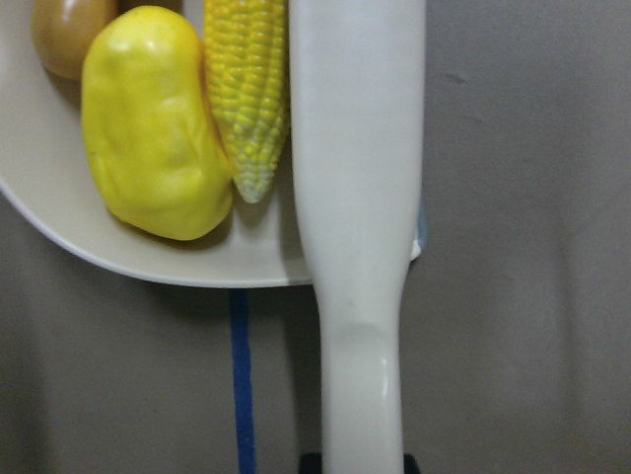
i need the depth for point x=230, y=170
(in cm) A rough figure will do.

19cm.

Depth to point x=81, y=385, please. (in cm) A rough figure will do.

25cm.

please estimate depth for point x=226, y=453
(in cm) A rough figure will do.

24cm.

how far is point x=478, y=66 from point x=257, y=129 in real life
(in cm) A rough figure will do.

10cm.

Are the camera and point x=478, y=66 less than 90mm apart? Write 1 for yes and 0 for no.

0

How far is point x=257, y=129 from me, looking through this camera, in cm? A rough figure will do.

18cm.

